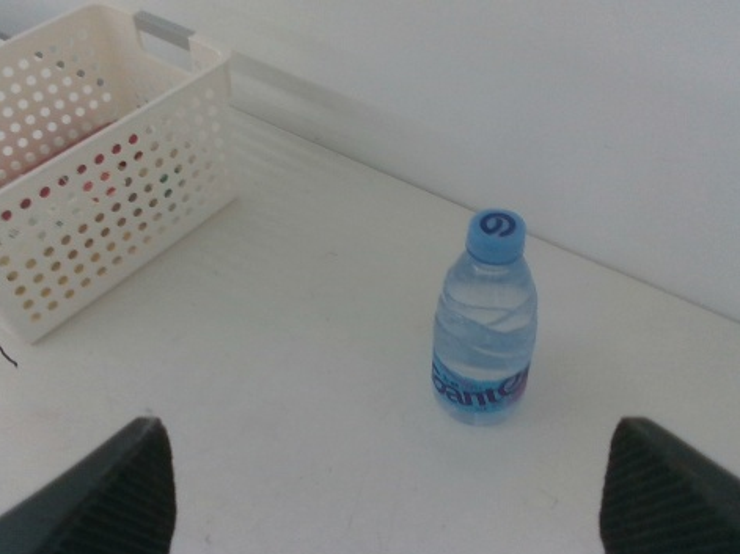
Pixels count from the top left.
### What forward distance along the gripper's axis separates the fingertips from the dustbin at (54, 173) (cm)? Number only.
37.4

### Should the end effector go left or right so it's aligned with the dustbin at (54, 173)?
left

